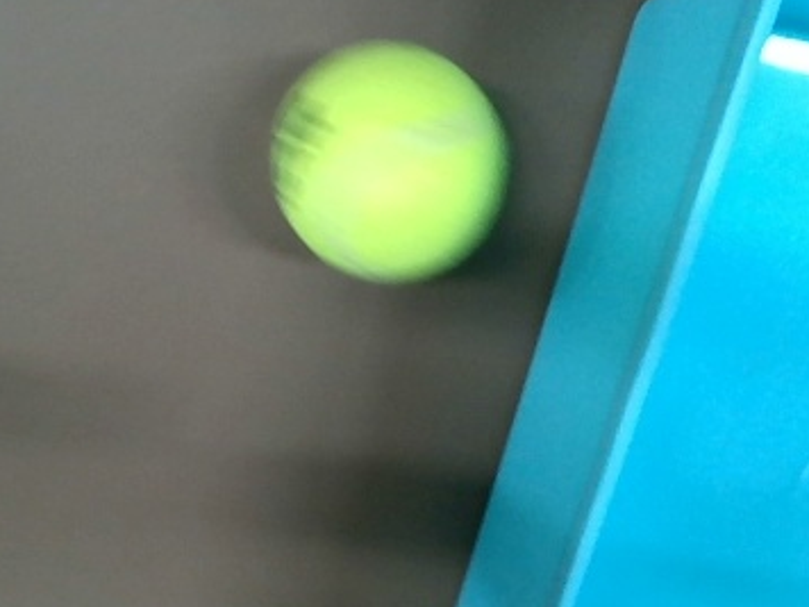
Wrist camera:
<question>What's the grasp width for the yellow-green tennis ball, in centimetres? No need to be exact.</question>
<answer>6 centimetres</answer>
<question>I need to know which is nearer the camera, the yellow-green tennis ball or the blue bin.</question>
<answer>The yellow-green tennis ball</answer>
